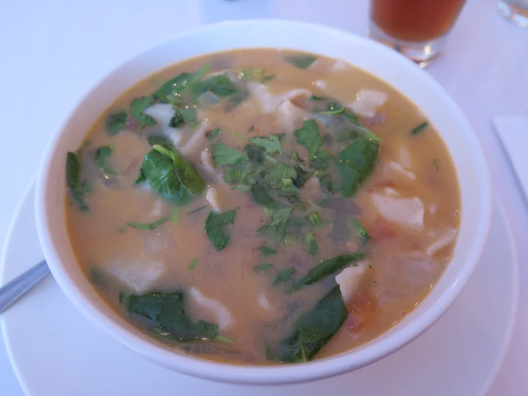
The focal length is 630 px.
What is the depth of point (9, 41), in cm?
43.4
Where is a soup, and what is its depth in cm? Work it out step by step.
Pixel: (263, 206)
Opposite edges: (68, 206), (457, 209)
Apparent size = sqrt((457 - 68)^2 + (209 - 206)^2) = 389 px
Actual size ≈ 18.5 cm
Depth = focal length * actual size / apparent size = 630 * 18.5 / 389 = 30.0 cm
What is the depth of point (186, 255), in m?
0.287
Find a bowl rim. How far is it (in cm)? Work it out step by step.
Pixel: (235, 369)
Opposite edges: (46, 258), (489, 226)
Apparent size = sqrt((489 - 46)^2 + (258 - 226)^2) = 444 px
Actual size ≈ 16.8 cm
Depth = focal length * actual size / apparent size = 630 * 16.8 / 444 = 23.8 cm
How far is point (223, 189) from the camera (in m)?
0.307
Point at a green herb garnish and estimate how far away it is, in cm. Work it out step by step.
Pixel: (171, 316)
Opposite edges: (128, 296), (215, 337)
Apparent size = sqrt((215 - 128)^2 + (337 - 296)^2) = 96 px
Actual size ≈ 4.1 cm
Depth = focal length * actual size / apparent size = 630 * 4.1 / 96 = 26.9 cm
